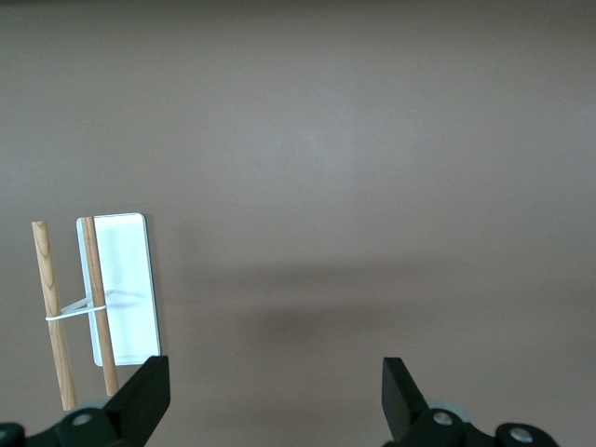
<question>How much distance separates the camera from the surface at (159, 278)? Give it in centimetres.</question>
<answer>56.4 centimetres.</answer>
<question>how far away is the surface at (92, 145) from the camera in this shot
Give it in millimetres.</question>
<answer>549 millimetres.</answer>
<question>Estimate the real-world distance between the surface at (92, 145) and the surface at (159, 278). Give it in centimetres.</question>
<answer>22.9 centimetres.</answer>
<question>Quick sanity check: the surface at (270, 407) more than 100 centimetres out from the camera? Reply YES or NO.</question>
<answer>NO.</answer>
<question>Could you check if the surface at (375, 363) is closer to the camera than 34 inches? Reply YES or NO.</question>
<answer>YES.</answer>
